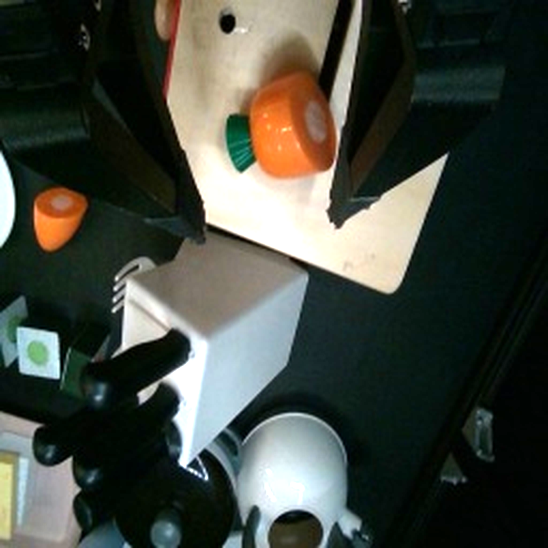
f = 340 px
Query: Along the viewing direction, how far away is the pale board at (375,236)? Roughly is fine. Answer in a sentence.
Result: The pale board at (375,236) is at a depth of 18 centimeters.
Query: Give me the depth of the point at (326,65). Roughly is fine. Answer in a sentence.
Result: In camera coordinates, the point at (326,65) has a depth of 17 centimeters.
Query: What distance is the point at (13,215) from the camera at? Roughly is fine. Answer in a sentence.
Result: Relative to the camera, the point at (13,215) sits at a depth of 28 centimeters.
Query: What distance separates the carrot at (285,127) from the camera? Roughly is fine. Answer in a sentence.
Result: Seen from the camera, the carrot at (285,127) lies at a depth of 13 centimeters.
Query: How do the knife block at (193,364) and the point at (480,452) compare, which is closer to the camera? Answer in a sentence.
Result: Between the knife block at (193,364) and the point at (480,452), the lens is nearest to the knife block at (193,364).
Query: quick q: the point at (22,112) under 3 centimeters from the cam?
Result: No.
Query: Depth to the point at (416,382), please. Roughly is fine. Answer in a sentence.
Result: The point at (416,382) sits 34 centimeters from the camera.
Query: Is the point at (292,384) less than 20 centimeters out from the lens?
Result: No.
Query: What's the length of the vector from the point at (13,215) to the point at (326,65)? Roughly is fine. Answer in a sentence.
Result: Taking depth into account, the point at (13,215) and the point at (326,65) are 27 centimeters apart.
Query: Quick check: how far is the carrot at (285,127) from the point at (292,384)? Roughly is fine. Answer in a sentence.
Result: The direct distance between the carrot at (285,127) and the point at (292,384) works out to 23 centimeters.
